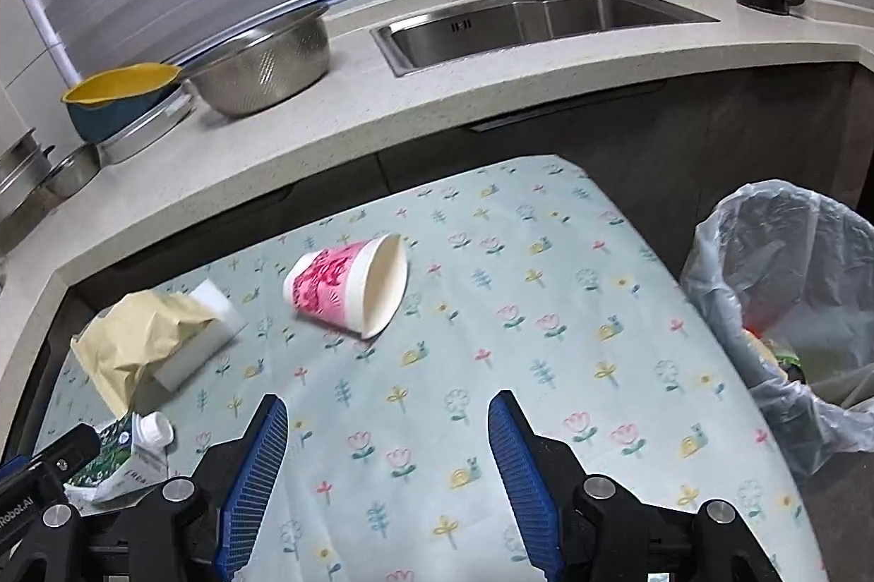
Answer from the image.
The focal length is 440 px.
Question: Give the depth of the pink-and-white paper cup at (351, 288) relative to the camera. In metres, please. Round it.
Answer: Maybe 0.31 metres.

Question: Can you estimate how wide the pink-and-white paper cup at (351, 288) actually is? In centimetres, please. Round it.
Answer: Looks like 9 centimetres.

